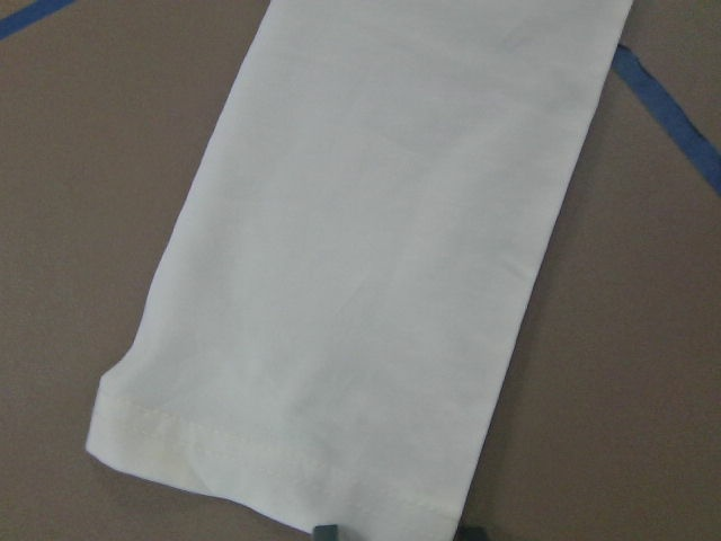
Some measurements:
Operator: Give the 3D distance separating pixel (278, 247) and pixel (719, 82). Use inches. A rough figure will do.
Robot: 6 in
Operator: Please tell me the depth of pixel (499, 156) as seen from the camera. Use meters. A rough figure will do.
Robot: 0.18 m
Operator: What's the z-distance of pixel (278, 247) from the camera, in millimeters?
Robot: 175 mm
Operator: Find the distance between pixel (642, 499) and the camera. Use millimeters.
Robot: 147 mm
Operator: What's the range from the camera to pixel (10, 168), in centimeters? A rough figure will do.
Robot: 20 cm
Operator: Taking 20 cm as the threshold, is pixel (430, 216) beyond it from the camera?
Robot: nope
